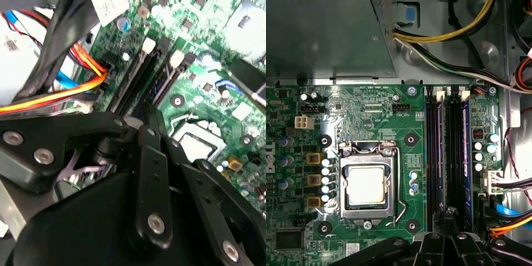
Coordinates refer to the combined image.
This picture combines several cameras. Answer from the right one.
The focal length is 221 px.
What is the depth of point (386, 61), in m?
0.167
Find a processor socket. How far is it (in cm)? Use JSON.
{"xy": [367, 185], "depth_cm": 18.5}
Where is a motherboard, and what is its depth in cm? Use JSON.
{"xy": [370, 111], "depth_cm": 19.4}
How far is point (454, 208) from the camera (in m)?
0.185
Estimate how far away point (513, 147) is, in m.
0.211
